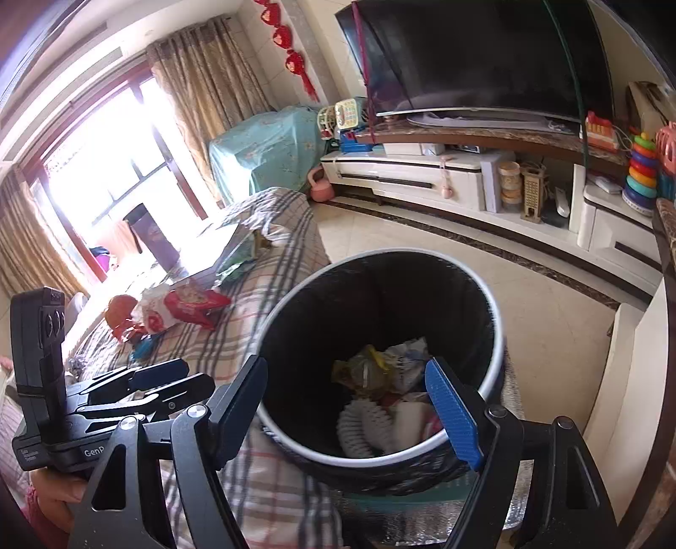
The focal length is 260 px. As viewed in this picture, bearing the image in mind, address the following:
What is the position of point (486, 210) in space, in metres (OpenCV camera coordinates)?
(0.585, -0.325, 0.921)

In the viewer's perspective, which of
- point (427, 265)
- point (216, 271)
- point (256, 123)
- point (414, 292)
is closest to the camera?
point (427, 265)

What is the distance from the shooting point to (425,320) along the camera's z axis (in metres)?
0.283

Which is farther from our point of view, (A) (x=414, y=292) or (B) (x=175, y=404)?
(A) (x=414, y=292)

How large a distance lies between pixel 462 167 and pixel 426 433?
994mm

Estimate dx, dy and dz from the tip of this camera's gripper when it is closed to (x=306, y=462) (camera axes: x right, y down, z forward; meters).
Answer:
(-0.024, 0.071, 0.006)

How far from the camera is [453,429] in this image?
77mm

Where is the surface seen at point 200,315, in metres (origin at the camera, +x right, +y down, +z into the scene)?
(-0.176, 0.031, 0.286)

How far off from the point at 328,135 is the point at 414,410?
177.7 centimetres

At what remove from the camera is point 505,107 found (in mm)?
681

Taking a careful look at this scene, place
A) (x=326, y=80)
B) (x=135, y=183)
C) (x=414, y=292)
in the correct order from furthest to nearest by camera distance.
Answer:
(x=135, y=183)
(x=326, y=80)
(x=414, y=292)

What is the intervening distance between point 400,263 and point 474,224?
0.958 m

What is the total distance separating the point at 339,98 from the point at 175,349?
6.487ft

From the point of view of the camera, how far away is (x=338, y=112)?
136.1 centimetres

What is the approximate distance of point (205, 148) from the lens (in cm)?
193.3

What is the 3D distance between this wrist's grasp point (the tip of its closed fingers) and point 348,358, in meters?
0.184

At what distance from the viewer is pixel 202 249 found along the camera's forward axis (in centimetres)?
47.6

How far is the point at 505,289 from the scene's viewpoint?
2.486 ft

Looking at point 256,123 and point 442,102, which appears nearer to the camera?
point 442,102

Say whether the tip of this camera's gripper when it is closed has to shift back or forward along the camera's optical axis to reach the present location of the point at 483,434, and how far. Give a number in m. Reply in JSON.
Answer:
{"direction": "back", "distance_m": 0.067}

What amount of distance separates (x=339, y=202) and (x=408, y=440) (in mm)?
1698

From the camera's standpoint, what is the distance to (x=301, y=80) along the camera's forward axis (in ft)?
4.932

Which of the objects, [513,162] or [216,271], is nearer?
[216,271]

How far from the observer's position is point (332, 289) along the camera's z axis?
0.277 meters

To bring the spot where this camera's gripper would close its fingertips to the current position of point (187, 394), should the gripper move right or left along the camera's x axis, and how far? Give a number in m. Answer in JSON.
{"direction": "left", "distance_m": 0.104}

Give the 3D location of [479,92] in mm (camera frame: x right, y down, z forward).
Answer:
(557, -812, 728)

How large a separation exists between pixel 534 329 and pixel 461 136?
0.728 metres
